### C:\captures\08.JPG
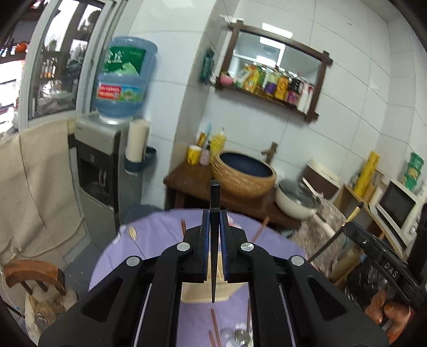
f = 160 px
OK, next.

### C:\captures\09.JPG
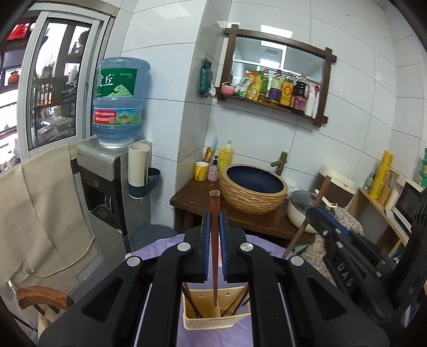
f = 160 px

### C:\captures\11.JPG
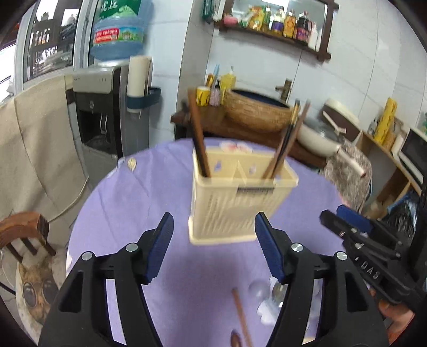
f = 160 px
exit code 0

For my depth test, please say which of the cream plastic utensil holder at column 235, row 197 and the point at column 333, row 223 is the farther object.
cream plastic utensil holder at column 235, row 197
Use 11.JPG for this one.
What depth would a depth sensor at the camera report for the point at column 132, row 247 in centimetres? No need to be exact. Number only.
7
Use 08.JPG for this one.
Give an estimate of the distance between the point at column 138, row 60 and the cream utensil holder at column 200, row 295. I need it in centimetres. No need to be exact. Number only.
84
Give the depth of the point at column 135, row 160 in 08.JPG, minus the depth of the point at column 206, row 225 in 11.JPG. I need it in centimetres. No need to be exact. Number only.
43
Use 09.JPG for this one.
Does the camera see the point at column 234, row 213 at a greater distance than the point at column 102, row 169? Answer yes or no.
Yes.
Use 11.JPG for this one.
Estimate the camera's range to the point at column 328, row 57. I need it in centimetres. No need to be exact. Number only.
66
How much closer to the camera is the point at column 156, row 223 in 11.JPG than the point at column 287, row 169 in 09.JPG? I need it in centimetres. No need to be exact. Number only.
78
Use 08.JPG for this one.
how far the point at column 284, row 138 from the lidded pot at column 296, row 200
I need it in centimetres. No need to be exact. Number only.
52
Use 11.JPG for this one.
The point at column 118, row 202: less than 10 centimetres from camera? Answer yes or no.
No.
